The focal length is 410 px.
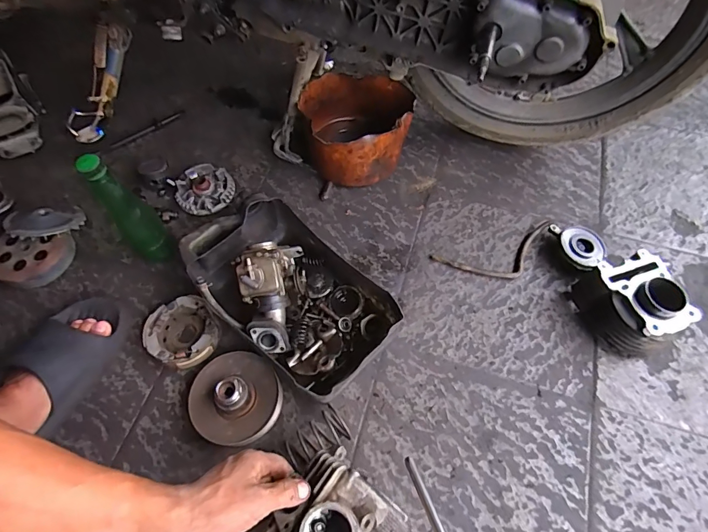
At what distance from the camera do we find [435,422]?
1.850 feet

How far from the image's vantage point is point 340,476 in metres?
0.422

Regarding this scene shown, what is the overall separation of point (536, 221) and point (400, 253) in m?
0.249

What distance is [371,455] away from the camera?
547mm

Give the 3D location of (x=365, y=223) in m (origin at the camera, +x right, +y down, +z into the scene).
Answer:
(0.020, -0.074, 0.718)

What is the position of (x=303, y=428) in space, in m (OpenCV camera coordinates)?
(-0.068, 0.221, 0.558)

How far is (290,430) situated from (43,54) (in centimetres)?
120.4

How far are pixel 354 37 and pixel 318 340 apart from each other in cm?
45.3

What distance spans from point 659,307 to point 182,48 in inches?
38.77

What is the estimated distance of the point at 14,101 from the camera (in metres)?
0.788

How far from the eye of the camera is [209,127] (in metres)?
0.853

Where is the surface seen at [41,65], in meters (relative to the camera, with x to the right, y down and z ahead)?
(-0.851, -0.546, 1.118)

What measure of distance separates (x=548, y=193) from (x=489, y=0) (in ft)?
1.175

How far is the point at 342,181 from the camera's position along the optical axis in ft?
2.396

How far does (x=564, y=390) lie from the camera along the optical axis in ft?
1.908

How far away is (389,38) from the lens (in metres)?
0.611

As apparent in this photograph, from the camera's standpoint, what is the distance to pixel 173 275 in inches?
26.69

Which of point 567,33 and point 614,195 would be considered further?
point 614,195

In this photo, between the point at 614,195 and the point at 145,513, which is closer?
the point at 145,513

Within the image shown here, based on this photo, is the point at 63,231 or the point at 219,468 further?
the point at 63,231

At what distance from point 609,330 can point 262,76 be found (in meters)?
0.834

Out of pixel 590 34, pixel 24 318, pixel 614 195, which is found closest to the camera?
pixel 590 34

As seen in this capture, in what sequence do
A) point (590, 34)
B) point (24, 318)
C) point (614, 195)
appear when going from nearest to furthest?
point (590, 34) → point (24, 318) → point (614, 195)
